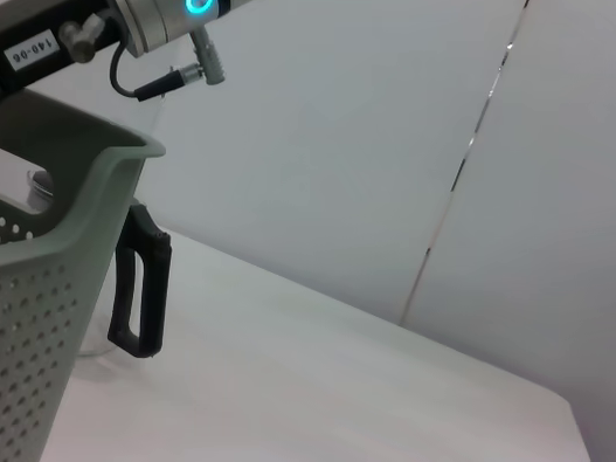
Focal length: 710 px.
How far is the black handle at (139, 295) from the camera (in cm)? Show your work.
Physical span ≈ 10.4 cm
Endpoints: (133, 355), (148, 212)
Span in pixels = √((148 - 133)² + (355 - 212)²) = 144 px
Distance = focal length × physical span / span in pixels = 710 × 10.4 / 144 = 51.3 cm
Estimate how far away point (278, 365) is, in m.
0.63
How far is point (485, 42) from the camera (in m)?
0.84
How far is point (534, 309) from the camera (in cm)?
83.9
